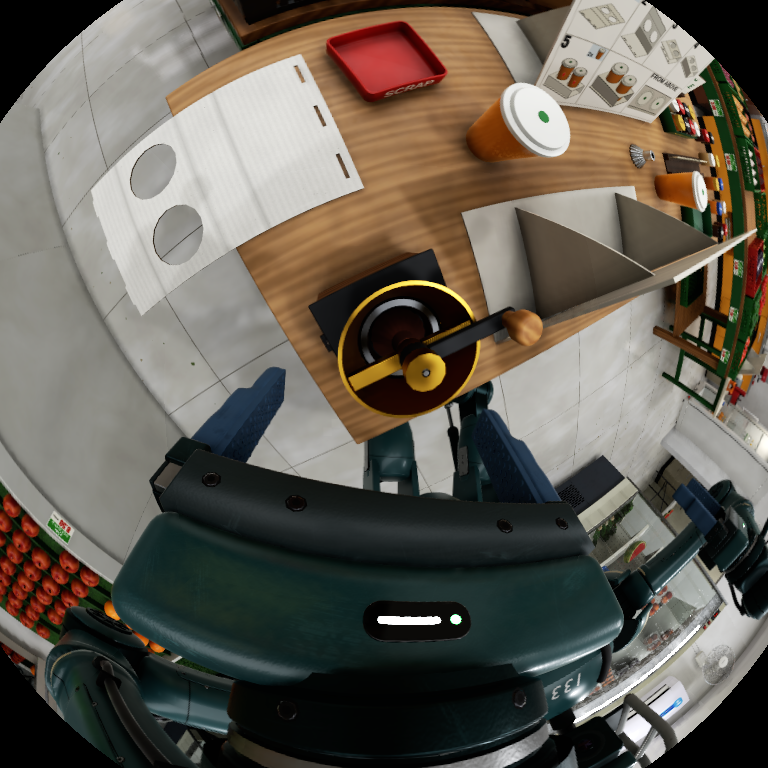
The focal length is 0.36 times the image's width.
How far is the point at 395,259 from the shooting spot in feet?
0.95

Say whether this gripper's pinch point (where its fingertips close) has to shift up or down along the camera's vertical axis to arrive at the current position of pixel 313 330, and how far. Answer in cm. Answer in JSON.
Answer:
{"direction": "up", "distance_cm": 7.8}

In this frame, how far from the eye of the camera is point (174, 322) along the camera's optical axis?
0.95 metres

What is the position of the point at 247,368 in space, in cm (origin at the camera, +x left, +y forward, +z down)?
(59.8, 112.6, -6.8)

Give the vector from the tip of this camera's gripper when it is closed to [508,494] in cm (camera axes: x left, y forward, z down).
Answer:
(-5.4, -4.5, 3.7)

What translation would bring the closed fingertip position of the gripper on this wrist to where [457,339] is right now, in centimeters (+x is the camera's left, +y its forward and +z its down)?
(-5.6, 5.5, -4.6)

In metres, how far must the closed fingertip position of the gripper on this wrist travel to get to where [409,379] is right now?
0.05

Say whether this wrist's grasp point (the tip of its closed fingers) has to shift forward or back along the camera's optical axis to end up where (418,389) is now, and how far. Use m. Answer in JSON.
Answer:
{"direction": "forward", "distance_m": 0.047}

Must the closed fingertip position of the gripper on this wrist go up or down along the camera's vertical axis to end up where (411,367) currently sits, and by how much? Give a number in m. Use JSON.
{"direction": "up", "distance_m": 0.023}

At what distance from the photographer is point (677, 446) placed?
232.1 centimetres

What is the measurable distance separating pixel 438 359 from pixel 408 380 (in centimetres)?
2.6

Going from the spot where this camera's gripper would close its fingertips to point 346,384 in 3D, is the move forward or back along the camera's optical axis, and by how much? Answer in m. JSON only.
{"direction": "forward", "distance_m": 0.071}

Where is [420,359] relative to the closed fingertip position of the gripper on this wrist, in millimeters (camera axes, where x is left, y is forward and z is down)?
(-25, 36, -28)

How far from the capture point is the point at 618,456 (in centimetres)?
227.2

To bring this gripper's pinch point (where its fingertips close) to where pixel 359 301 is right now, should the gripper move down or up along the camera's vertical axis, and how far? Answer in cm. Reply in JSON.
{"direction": "up", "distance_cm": 8.8}

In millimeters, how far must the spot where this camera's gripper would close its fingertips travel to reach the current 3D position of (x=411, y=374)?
48

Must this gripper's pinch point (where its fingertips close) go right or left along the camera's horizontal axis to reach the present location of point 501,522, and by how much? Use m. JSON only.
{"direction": "right", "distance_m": 0.029}

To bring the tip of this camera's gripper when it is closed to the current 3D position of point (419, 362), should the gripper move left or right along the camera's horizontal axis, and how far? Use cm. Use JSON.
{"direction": "right", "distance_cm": 2.4}

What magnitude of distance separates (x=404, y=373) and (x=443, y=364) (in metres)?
0.03

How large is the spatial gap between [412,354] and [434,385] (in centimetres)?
2.8
